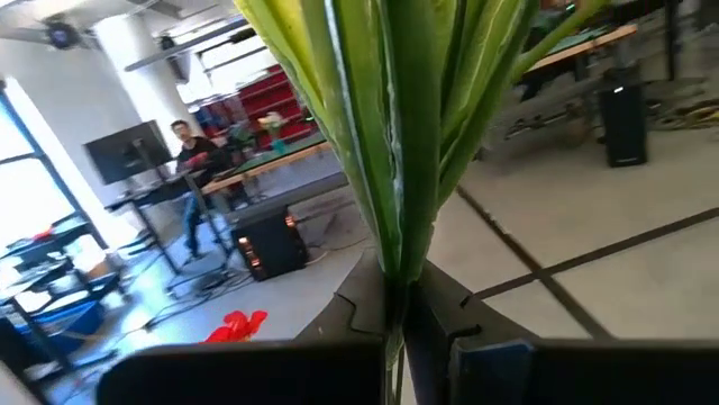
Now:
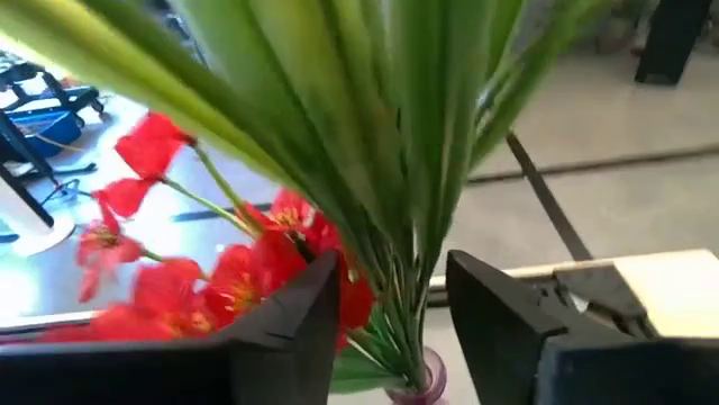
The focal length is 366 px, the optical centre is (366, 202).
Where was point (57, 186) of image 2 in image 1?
[78, 381]
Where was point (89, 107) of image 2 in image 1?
[114, 292]
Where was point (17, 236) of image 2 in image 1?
out of view
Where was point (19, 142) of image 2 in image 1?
[43, 342]
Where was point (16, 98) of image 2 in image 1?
[48, 298]
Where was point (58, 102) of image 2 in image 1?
[86, 294]
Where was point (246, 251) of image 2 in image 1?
out of view
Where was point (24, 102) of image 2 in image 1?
[53, 301]
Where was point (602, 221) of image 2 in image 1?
[626, 309]
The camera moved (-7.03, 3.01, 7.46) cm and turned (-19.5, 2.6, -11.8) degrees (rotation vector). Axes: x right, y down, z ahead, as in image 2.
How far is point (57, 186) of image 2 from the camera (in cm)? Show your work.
In image 1: (78, 381)
Lens distortion: small
Without the rotation = (78, 381) rotated by (19.5, -2.6, 11.8) degrees = (56, 189)
Disparity in y = 189 - 186 = 3 px, too small to triangulate
Estimated depth ≈ 256.1 cm
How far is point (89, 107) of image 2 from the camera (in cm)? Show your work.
In image 1: (114, 292)
Lens distortion: small
Without the rotation = (114, 292) rotated by (19.5, -2.6, 11.8) degrees = (88, 110)
Disparity in y = 110 - 107 = 3 px, too small to triangulate
Estimated depth ≈ 356.0 cm
